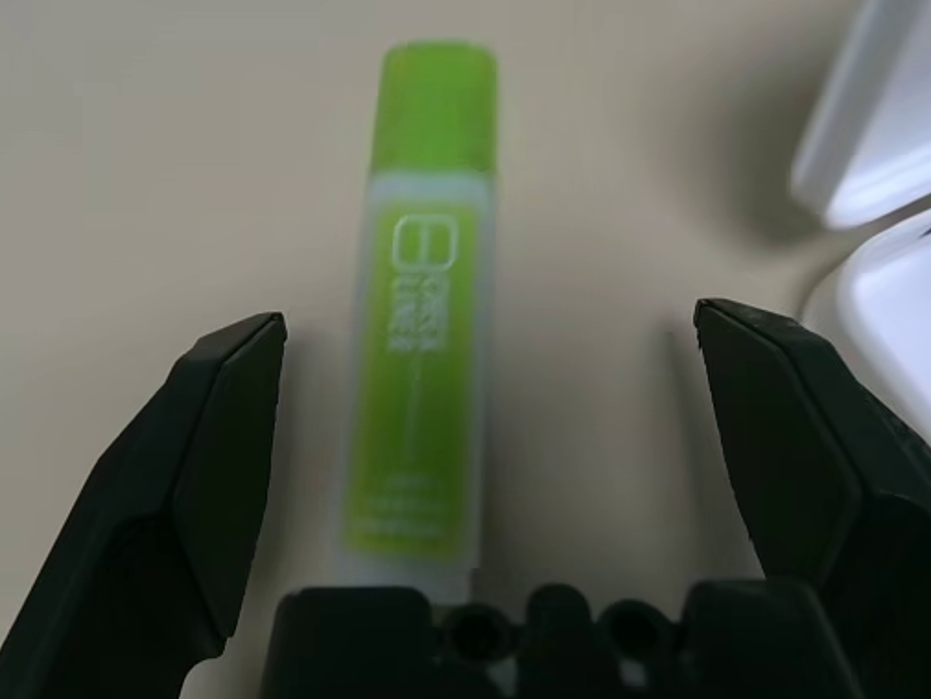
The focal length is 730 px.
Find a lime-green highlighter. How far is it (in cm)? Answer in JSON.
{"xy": [423, 303], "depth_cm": 13.0}
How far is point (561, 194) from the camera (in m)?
0.146
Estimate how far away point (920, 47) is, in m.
0.093
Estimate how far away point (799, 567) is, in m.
0.087
